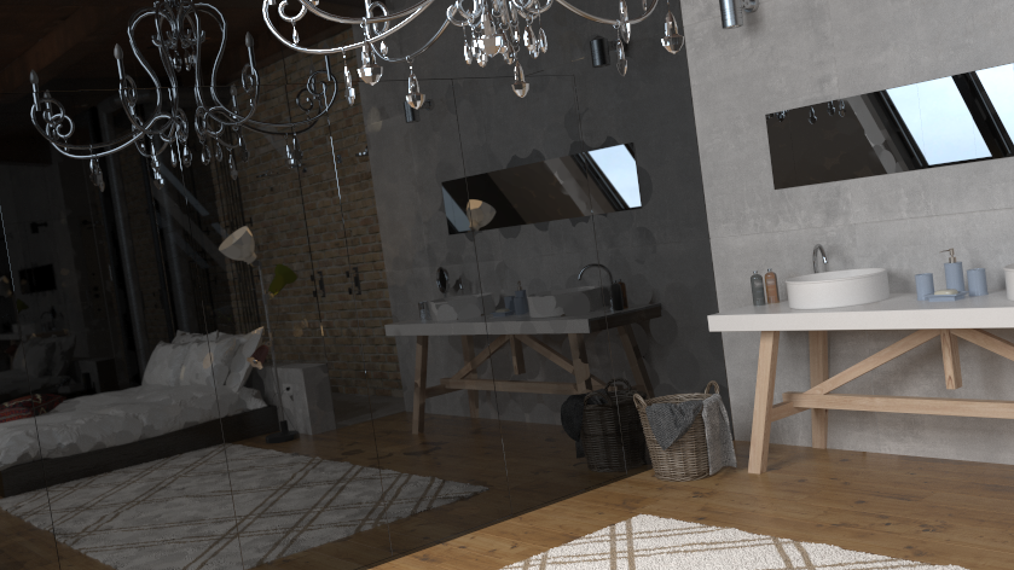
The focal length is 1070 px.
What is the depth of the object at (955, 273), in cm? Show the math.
Edges: (953, 247), (958, 294)
Real span ≈ 20.1 cm
Apparent span = √((958 − 953)² + (294 − 247)²) = 47 px
Distance from the camera = focal length × real span / apparent span = 1070 × 20.1 / 47 = 457.6 cm
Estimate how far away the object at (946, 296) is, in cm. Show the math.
Edges: (925, 296), (967, 295)
Real span ≈ 17.6 cm
Apparent span = √((967 − 925)² + (296 − 295)²) = 42 px
Distance from the camera = focal length × real span / apparent span = 1070 × 17.6 / 42 = 448.4 cm
